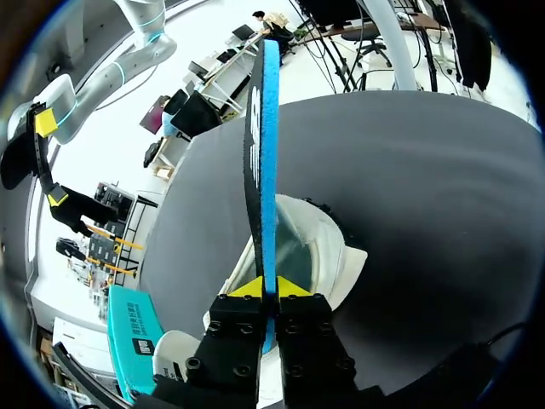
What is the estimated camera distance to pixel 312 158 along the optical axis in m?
0.26

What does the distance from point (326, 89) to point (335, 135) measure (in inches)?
69.48

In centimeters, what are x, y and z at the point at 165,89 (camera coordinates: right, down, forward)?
(-178.5, -202.8, 215.0)

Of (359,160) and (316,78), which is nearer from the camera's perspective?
(359,160)

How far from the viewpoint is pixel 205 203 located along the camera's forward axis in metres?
0.42

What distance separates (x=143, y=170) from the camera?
2283 millimetres

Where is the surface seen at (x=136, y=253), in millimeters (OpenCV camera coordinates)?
(-2386, 791, 2472)

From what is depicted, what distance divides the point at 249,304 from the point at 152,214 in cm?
321.1

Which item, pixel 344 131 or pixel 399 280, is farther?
pixel 344 131

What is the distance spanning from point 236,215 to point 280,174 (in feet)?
0.35

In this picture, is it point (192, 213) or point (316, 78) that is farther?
point (316, 78)

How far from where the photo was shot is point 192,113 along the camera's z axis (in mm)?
1574

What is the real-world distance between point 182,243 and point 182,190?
22.6 cm

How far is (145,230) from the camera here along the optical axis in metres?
2.52

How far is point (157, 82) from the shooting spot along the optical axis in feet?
6.59

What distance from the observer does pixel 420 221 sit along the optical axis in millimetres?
138

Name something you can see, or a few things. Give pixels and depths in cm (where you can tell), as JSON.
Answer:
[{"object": "shoe", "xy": [329, 251], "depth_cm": 10.4}, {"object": "insole", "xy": [265, 153]}]

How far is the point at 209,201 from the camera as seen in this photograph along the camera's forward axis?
1.345ft
